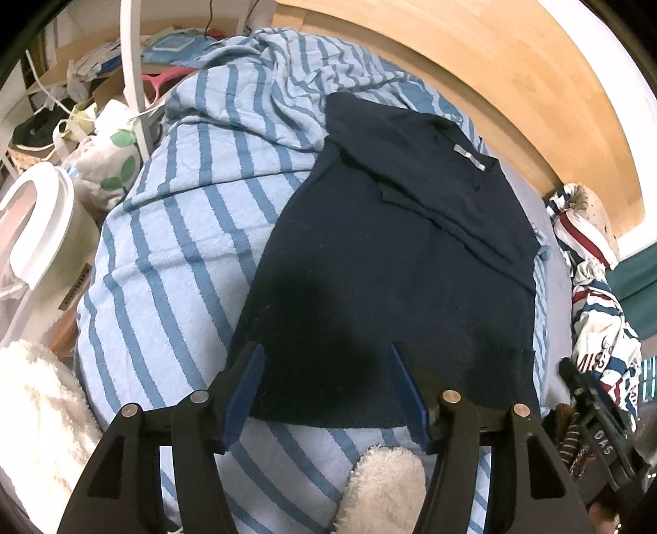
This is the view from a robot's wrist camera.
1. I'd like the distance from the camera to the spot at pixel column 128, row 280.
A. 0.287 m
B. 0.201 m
B
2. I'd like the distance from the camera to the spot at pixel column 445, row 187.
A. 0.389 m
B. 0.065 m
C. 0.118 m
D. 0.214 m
A
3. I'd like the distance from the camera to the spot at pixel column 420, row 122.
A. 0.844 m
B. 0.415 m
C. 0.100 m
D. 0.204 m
B
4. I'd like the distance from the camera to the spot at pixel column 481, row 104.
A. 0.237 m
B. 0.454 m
B
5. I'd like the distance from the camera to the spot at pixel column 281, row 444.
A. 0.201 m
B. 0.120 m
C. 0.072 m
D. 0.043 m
A
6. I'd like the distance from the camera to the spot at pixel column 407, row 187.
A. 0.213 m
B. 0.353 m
B
